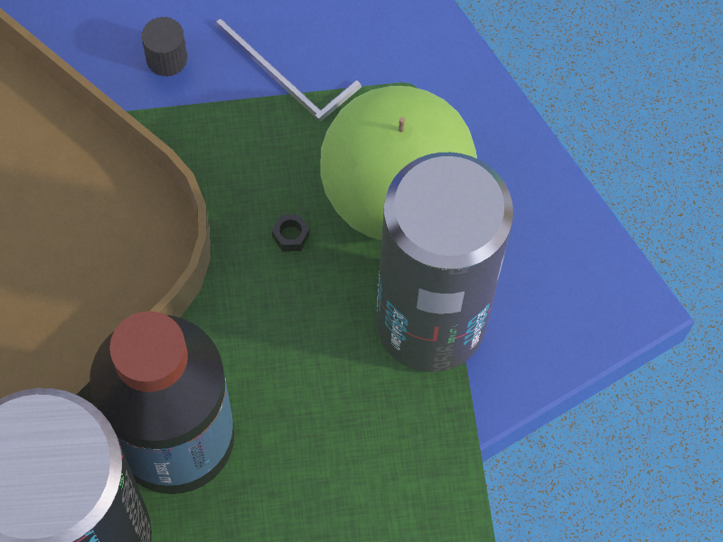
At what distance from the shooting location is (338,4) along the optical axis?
0.85 m

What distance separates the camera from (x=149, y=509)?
0.74m

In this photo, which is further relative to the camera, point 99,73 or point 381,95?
point 99,73

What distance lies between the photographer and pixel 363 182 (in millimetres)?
744

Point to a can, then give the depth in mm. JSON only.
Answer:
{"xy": [440, 259], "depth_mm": 650}

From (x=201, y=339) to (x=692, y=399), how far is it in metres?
1.11

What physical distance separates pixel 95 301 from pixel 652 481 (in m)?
1.00

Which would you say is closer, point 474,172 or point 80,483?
point 80,483

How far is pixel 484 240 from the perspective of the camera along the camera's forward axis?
0.65 metres

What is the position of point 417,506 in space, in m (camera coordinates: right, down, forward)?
(0.026, 0.109, 0.746)

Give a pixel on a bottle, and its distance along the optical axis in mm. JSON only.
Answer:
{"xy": [164, 401], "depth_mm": 658}

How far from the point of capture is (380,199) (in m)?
0.74

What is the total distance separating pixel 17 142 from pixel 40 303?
0.09 m

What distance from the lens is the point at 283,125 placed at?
0.82 metres

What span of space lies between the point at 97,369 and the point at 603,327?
25.3 cm

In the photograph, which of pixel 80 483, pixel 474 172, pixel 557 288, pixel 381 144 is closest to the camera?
pixel 80 483

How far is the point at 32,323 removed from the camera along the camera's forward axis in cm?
77.5

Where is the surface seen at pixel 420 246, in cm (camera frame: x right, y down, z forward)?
(2.4, -1.0, 65.1)

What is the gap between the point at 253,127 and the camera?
82.1 cm
